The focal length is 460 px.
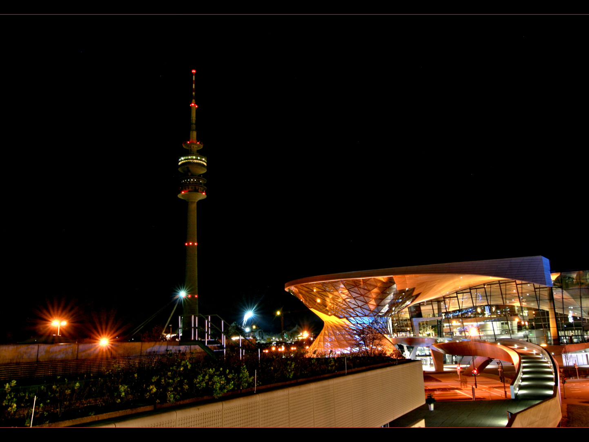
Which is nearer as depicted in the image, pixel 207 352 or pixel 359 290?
pixel 207 352

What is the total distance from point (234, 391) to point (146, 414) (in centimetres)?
353

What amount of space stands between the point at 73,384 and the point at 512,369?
4982 centimetres

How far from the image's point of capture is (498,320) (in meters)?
52.5

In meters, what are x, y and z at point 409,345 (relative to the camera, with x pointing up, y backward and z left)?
(-16.10, -58.54, -14.82)

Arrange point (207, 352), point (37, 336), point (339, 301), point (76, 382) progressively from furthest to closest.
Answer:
point (339, 301), point (37, 336), point (207, 352), point (76, 382)

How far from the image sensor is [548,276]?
4161cm

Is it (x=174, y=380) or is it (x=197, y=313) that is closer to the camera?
(x=174, y=380)

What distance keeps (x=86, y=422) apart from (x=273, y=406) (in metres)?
4.45

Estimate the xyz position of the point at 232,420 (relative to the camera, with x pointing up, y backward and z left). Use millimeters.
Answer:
(-4198, -9637, 1304)

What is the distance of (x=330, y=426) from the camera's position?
12855 millimetres

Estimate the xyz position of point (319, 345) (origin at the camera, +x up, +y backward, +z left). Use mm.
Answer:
(-13446, -49106, -2724)

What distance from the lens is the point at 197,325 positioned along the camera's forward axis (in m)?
68.6

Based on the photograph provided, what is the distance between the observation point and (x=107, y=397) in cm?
920

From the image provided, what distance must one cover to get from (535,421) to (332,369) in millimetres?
6805

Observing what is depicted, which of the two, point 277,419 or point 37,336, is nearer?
point 277,419

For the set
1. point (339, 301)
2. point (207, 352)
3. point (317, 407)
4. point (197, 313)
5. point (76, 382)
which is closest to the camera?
point (76, 382)

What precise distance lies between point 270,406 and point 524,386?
634 inches

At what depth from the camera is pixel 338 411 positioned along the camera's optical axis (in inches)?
534

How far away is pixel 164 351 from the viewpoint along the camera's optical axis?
83.6ft

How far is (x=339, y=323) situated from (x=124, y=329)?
42006 mm

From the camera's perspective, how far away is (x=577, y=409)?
2244cm

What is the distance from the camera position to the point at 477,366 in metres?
49.8
